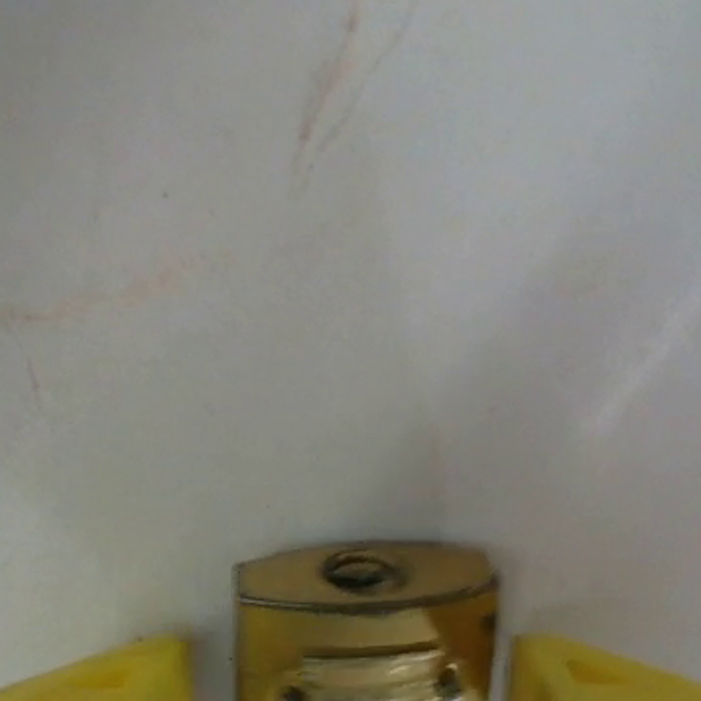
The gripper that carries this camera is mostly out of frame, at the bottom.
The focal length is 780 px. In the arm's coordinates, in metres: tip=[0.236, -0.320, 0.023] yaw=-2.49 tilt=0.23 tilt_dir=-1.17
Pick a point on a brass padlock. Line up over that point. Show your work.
Brass padlock: at (367, 650)
Spot straight below the gripper: (348, 677)
Gap right in the picture ≈ 0.001 m
Gap up in the picture ≈ 0.010 m
Picture right, in the arm's axes = (cos(yaw), sin(yaw)) = (cos(-2.49), sin(-2.49)) = (-0.795, -0.606)
Picture up, in the arm's axes = (-sin(yaw), cos(yaw)) = (0.606, -0.795)
Move = gap right × picture right + gap up × picture up = 0.001 × (-0.795, -0.606) + 0.010 × (0.606, -0.795) = (0.005, -0.009) m
New position = tip + move = (0.236, -0.320) + (0.005, -0.009) = (0.241, -0.329) m
Length of the move = √(0.005² + (-0.009)²) = 0.010 m
Lined up before moving (within 0.02 m)? 0.010 < 0.02, so yes
